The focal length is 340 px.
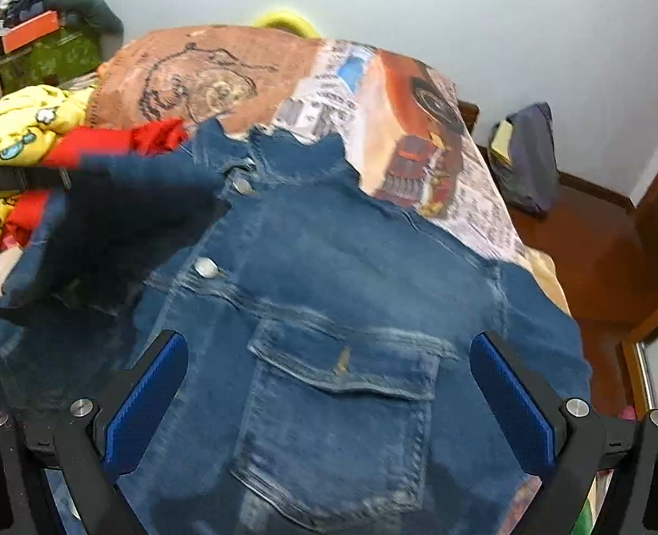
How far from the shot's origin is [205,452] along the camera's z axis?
0.169 metres

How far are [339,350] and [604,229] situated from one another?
1.747m

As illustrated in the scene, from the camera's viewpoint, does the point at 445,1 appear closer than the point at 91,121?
No

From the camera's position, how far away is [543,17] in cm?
88.3

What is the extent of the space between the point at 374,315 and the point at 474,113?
2.336 feet

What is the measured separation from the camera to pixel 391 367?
0.742ft

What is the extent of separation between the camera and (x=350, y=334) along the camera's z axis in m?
0.240

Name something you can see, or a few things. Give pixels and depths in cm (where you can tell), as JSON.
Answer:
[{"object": "blue denim jacket", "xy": [336, 294], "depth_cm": 26.1}, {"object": "yellow cartoon-print garment", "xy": [17, 124]}, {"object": "red garment", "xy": [127, 140], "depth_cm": 37.0}]

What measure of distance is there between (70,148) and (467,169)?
2.067ft

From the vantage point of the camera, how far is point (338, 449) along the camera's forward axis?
18.8cm

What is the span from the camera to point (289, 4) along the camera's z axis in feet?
3.444

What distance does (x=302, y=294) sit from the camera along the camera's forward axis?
0.843 feet

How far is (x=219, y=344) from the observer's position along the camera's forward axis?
220 millimetres

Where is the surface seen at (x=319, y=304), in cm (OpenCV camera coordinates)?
(-0.7, 2.7, 25.5)

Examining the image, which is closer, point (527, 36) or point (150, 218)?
point (150, 218)

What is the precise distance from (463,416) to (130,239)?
0.291m

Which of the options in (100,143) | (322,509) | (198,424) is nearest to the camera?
(322,509)

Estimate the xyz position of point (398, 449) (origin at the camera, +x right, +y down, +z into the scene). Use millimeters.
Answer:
(43, 115, 190)
